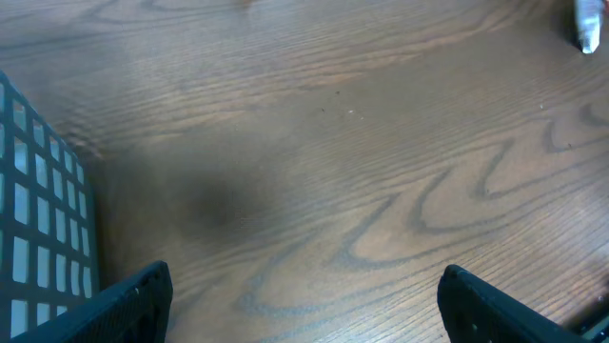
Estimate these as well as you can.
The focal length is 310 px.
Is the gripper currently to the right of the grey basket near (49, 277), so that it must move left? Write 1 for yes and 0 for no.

1

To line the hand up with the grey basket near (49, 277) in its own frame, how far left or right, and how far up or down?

Left by 16.7 cm, down by 7.8 cm.

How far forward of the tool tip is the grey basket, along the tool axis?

7.8 cm.

